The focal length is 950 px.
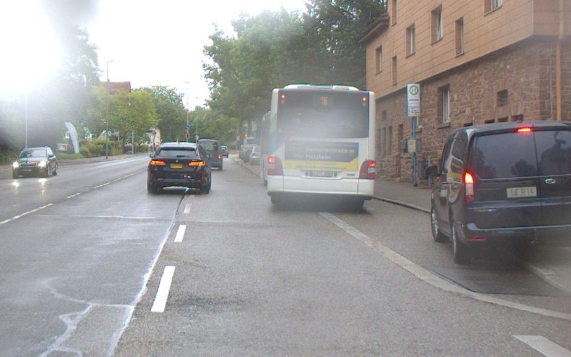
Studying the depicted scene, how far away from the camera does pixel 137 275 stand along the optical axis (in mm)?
10889

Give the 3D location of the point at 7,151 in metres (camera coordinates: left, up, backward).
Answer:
(21.52, 1.97, -71.86)

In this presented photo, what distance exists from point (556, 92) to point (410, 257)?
12383 mm

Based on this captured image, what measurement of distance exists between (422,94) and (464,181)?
22856 millimetres

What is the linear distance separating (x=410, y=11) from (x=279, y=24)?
52.4 feet

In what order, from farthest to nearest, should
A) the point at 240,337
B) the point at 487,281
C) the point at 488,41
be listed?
1. the point at 488,41
2. the point at 487,281
3. the point at 240,337

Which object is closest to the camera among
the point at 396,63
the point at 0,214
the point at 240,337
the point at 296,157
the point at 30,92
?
the point at 240,337

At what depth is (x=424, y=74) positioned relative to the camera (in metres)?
34.3

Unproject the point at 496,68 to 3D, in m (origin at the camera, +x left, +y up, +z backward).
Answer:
(-5.88, 2.95, -27.01)

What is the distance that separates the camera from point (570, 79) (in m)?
23.6

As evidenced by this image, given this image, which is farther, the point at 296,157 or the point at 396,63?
the point at 396,63

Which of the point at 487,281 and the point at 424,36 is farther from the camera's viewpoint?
the point at 424,36

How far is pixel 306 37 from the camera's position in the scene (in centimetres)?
4765

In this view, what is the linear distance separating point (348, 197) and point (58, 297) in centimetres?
1474

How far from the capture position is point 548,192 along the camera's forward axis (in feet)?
41.0

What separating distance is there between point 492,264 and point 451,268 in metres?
0.53

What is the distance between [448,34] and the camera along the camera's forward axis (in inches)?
1223

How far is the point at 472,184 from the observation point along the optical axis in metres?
12.6

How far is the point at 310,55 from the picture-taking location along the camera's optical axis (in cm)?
4733

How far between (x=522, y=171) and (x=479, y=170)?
20.7 inches

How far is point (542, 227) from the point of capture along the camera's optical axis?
1238 centimetres

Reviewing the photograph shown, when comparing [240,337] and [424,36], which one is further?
[424,36]

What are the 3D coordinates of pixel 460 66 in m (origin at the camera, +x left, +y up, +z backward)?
(-5.53, 3.41, -30.73)
